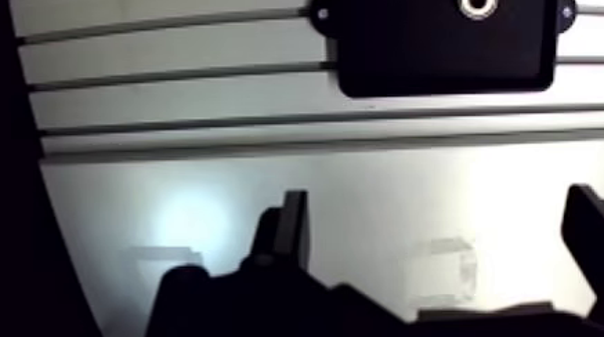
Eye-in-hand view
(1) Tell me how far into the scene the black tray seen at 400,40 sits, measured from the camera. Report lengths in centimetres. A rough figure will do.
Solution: 44
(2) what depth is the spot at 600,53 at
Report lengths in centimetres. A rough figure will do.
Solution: 45
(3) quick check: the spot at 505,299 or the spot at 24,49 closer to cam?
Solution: spot at 24,49
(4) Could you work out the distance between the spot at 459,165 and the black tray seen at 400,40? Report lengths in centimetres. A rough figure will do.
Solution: 14
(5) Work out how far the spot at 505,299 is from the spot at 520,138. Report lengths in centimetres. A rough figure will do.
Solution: 21
